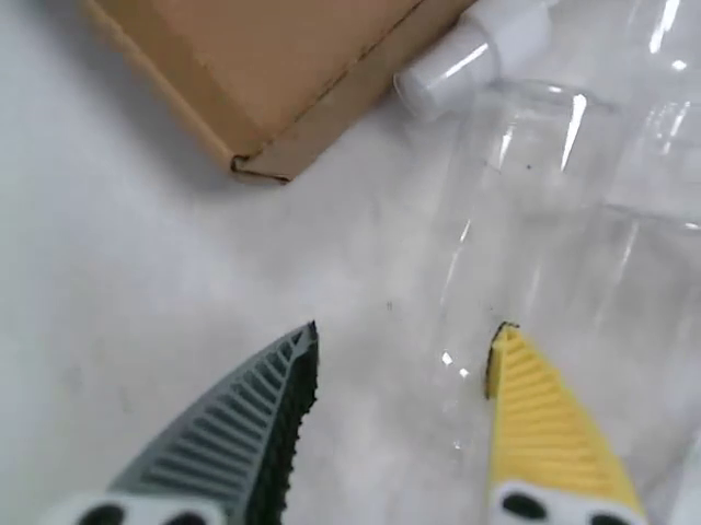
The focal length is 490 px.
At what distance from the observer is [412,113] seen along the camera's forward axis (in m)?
0.163

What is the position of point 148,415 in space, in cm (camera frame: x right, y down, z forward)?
(-7.9, 5.8, 19.0)

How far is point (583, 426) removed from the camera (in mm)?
94

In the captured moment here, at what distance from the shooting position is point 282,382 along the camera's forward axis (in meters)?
0.106

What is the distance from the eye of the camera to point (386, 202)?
0.168m

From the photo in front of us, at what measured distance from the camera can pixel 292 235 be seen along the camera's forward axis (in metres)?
0.176

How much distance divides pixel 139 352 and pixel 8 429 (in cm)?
7.2

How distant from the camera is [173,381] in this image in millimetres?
187

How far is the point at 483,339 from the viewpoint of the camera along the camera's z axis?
0.166 m

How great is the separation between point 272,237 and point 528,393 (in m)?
0.105

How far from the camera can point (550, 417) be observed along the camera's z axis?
0.097 meters

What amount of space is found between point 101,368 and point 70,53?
12.1cm

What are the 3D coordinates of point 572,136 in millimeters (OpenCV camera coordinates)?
(68, -40, 155)

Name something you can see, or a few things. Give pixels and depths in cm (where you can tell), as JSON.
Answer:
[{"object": "table", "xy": [122, 275], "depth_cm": 18.9}, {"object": "bottle", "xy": [526, 197], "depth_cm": 16.0}, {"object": "box", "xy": [297, 56]}]

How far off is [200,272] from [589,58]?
0.486ft
